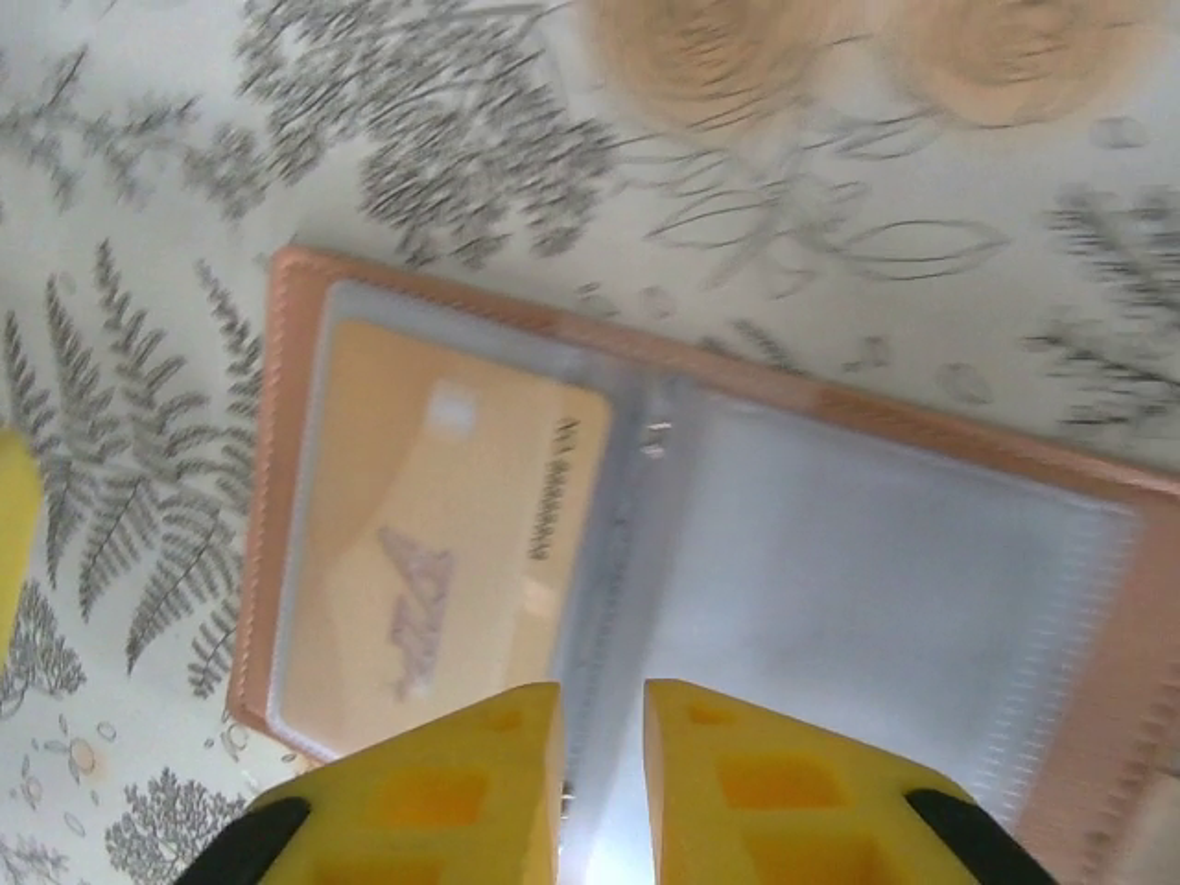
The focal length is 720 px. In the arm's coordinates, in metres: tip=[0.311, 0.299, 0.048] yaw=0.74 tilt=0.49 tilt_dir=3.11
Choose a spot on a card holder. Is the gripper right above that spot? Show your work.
Card holder: pixel (513, 493)
Spot straight below the gripper: (668, 631)
Error right in the picture ≈ -0.024 m
Error up in the picture ≈ 0.024 m
Picture right, in the arm's axes = (cos(yaw), sin(yaw)) = (cos(0.74), sin(0.74)) = (0.738, 0.674)
Picture up, in the arm's axes = (-sin(yaw), cos(yaw)) = (-0.674, 0.738)
Move = error right × picture right + error up × picture up = -0.024 × (0.738, 0.674) + 0.024 × (-0.674, 0.738) = (-0.034, 0.002) m
New position = tip + move = (0.311, 0.299) + (-0.034, 0.002) = (0.277, 0.301) m
Length of the move = √((-0.034)² + 0.002²) = 0.034 m
Lined up (within 0.02 m)? 0.034 ≥ 0.02, so no
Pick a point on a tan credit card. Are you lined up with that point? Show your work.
Tan credit card: pixel (456, 460)
Spot straight below the gripper: (668, 631)
Error right in the picture ≈ -0.034 m
Error up in the picture ≈ 0.030 m
Picture right, in the arm's axes = (cos(yaw), sin(yaw)) = (cos(0.74), sin(0.74)) = (0.738, 0.674)
Picture up, in the arm's axes = (-sin(yaw), cos(yaw)) = (-0.674, 0.738)
Move = error right × picture right + error up × picture up = -0.034 × (0.738, 0.674) + 0.030 × (-0.674, 0.738) = (-0.045, -0.001) m
New position = tip + move = (0.311, 0.299) + (-0.045, -0.001) = (0.266, 0.298) m
Length of the move = √((-0.045)² + (-0.001)²) = 0.045 m
Lined up (within 0.02 m)? 0.045 ≥ 0.02, so no
